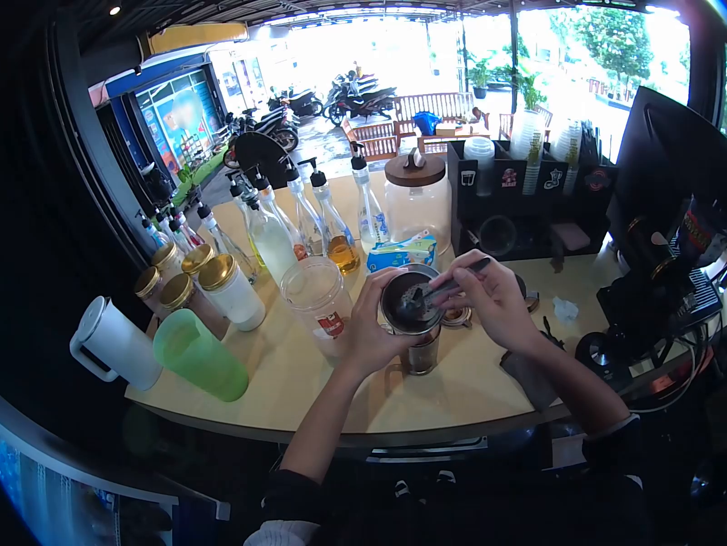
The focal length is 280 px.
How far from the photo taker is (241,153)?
1.195 meters

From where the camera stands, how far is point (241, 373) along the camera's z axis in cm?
49.2

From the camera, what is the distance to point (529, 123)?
42.5 cm

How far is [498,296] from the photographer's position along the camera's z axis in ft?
0.822

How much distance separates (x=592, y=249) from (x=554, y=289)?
0.584 ft

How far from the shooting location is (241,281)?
53.1 cm

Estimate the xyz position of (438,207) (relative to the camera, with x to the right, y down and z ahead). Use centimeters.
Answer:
(19.2, -16.9, 68.6)

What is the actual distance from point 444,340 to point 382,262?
7.88 inches

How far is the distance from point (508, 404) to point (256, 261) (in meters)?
0.683

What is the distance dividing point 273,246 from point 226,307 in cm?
16.4

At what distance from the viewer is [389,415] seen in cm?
42.0

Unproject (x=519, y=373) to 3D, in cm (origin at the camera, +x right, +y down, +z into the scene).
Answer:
(26.5, 17.2, 40.0)

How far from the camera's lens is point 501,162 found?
1.504ft

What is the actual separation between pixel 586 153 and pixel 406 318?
536 mm

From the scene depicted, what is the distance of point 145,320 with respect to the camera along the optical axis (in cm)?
63.8

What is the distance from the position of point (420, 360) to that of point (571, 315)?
13.32 inches

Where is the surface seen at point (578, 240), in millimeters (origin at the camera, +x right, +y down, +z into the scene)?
(511, -83, 518)

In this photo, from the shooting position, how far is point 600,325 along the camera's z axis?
0.418 m
